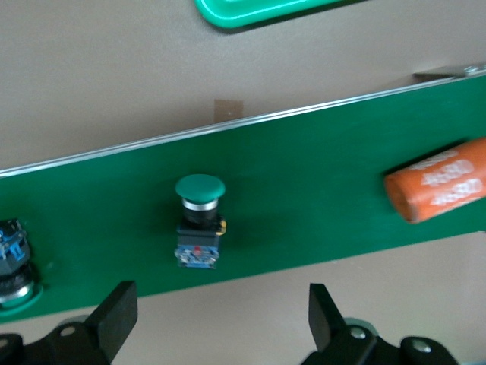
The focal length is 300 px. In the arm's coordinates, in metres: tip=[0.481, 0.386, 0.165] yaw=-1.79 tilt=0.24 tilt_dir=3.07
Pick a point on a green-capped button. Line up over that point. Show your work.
Green-capped button: pixel (200, 188)
Where the gripper would land: (227, 211)
Gap right in the picture ≈ -0.021 m
Gap up in the picture ≈ 0.027 m
Picture right, in the arm's axes = (cos(yaw), sin(yaw)) = (cos(-1.79), sin(-1.79)) = (-0.217, -0.976)
Picture up, in the arm's axes = (-sin(yaw), cos(yaw)) = (0.976, -0.217)
Move = gap right × picture right + gap up × picture up = -0.021 × (-0.217, -0.976) + 0.027 × (0.976, -0.217) = (0.031, 0.015) m
Goal = tip + move = (0.481, 0.386) + (0.031, 0.015) = (0.512, 0.401) m
Distance to move = √(0.031² + 0.015²) = 0.034 m
Lined up already (within 0.02 m)? 0.034 ≥ 0.02, so no
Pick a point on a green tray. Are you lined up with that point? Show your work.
Green tray: pixel (223, 13)
Where the gripper would land: (227, 211)
Gap right in the picture ≈ 0.001 m
Gap up in the picture ≈ 0.162 m
Picture right, in the arm's axes = (cos(yaw), sin(yaw)) = (cos(-1.79), sin(-1.79)) = (-0.217, -0.976)
Picture up, in the arm's axes = (-sin(yaw), cos(yaw)) = (0.976, -0.217)
Move = gap right × picture right + gap up × picture up = 0.001 × (-0.217, -0.976) + 0.162 × (0.976, -0.217) = (0.158, -0.036) m
Goal = tip + move = (0.481, 0.386) + (0.158, -0.036) = (0.639, 0.350) m
Distance to move = √(0.158² + (-0.036)²) = 0.162 m
Lined up (within 0.02 m)? 0.162 ≥ 0.02, so no
